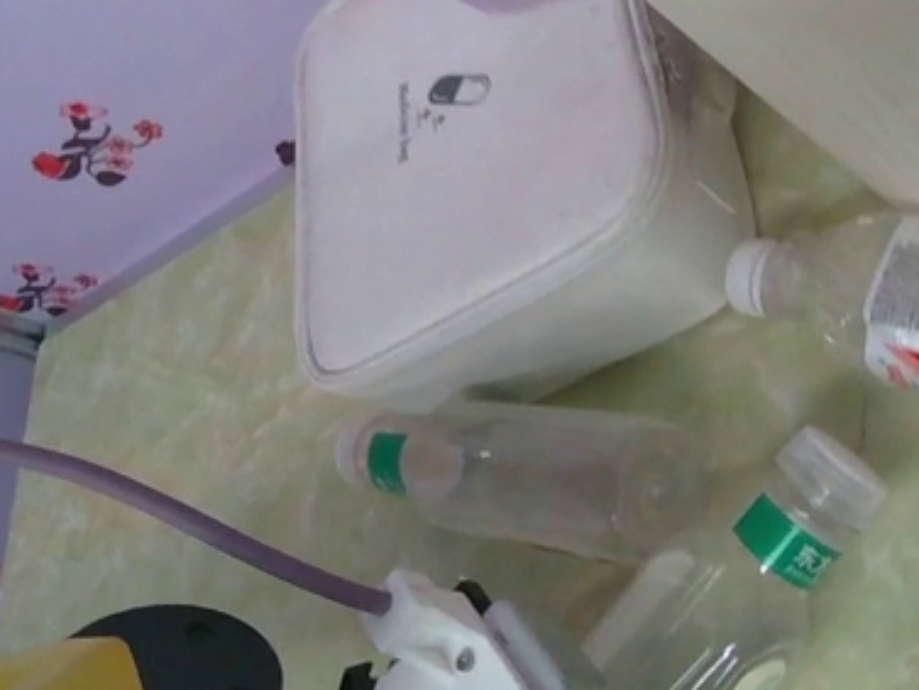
[request] If you stood beside the camera facing the same way as the lens, which side is the white cap near (744, 275) on, left or right?
1. left
2. right
[reply] 2
[request] Would the white cap near (744, 275) get closer to the centre if the camera's view shifted right?
1. no
2. yes
[reply] 2
[request] After applying np.flipud to the image, which would appear higher, the white cap near (744, 275) or the white-capped bottle near (558, 478)?
1. the white cap
2. the white-capped bottle
[reply] 2
[request] Suppose the image is a map with north at the bottom. Is the white cap near (744, 275) north of the white-capped bottle near (558, 478)?
1. yes
2. no
[reply] 2
